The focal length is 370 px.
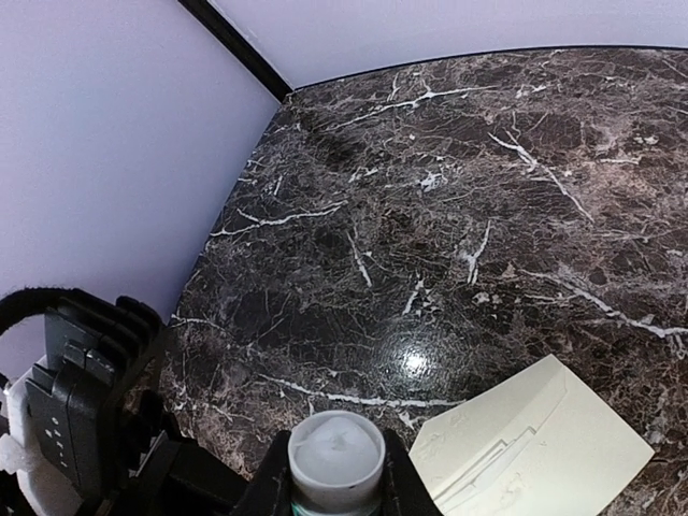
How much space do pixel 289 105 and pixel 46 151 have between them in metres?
0.465

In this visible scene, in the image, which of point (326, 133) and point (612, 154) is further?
point (326, 133)

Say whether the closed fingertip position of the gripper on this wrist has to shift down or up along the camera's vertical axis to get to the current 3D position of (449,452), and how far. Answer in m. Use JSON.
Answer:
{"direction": "down", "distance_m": 0.103}

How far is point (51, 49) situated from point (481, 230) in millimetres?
674

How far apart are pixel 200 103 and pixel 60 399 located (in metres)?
0.695

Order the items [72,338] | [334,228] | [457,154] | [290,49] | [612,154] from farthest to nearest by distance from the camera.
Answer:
1. [290,49]
2. [334,228]
3. [457,154]
4. [612,154]
5. [72,338]

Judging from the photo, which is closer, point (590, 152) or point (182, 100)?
point (590, 152)

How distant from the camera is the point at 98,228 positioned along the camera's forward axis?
518mm

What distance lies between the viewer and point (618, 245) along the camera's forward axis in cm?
26.1

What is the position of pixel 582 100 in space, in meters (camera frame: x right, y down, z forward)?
(0.292, -0.186, 0.338)

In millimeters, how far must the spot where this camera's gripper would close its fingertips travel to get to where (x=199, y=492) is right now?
61

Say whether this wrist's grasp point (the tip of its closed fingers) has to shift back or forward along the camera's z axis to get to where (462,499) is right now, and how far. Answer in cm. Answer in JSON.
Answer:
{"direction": "forward", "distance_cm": 14.9}

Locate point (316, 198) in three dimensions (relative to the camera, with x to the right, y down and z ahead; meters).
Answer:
(-0.025, -0.085, 0.515)

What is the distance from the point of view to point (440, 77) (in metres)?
0.489

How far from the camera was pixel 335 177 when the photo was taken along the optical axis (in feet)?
1.678

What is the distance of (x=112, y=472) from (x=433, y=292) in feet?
1.055

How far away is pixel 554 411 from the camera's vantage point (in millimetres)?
239

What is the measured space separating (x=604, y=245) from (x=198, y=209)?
63.6 centimetres

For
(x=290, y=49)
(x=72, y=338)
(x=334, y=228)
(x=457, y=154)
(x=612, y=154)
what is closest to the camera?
(x=72, y=338)

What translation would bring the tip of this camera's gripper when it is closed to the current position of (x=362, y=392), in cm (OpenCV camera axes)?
(2.8, 7.9, 25.1)

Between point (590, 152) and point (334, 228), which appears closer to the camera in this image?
point (590, 152)

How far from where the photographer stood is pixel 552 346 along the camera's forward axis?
0.265 metres

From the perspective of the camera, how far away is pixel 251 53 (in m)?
0.678

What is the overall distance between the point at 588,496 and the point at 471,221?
0.919 feet

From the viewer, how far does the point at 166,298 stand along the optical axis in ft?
2.057

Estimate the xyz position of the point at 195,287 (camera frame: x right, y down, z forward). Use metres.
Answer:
(-0.235, 0.048, 0.593)

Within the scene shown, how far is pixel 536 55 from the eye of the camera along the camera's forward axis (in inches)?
15.87
